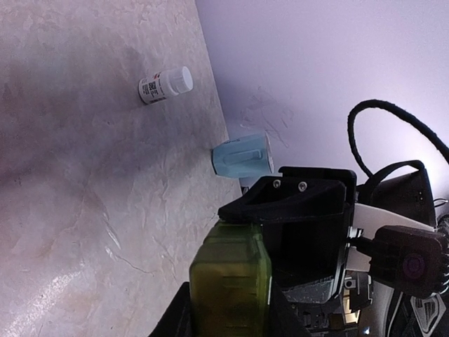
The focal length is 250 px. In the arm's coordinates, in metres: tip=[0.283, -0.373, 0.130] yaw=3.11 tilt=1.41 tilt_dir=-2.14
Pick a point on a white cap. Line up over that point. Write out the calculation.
White cap: pixel (179, 76)
Going straight down, the gripper lands at: (53, 278)
Error right in the picture ≈ 0.038 m
Error up in the picture ≈ 0.213 m
Picture right, in the arm's axes = (cos(yaw), sin(yaw)) = (cos(3.11), sin(3.11)) = (-1.000, 0.032)
Picture up, in the arm's axes = (-sin(yaw), cos(yaw)) = (-0.032, -1.000)
Move = error right × picture right + error up × picture up = 0.038 × (-1.000, 0.032) + 0.213 × (-0.032, -1.000) = (-0.045, -0.212) m
Target = tip + move = (0.283, -0.373) + (-0.045, -0.212) = (0.238, -0.585) m
Distance to move = √((-0.045)² + (-0.212)²) = 0.217 m
Lined up before the move (within 0.02 m)? 0.217 ≥ 0.02, so no
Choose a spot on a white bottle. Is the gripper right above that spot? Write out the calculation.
White bottle: pixel (167, 83)
Going straight down, the gripper lands at: (53, 278)
Error right in the picture ≈ 0.039 m
Error up in the picture ≈ 0.209 m
Picture right, in the arm's axes = (cos(yaw), sin(yaw)) = (cos(3.11), sin(3.11)) = (-1.000, 0.032)
Picture up, in the arm's axes = (-sin(yaw), cos(yaw)) = (-0.032, -1.000)
Move = error right × picture right + error up × picture up = 0.039 × (-1.000, 0.032) + 0.209 × (-0.032, -1.000) = (-0.046, -0.208) m
Target = tip + move = (0.283, -0.373) + (-0.046, -0.208) = (0.237, -0.581) m
Distance to move = √((-0.046)² + (-0.208)²) = 0.213 m
Lined up (within 0.02 m)? 0.213 ≥ 0.02, so no
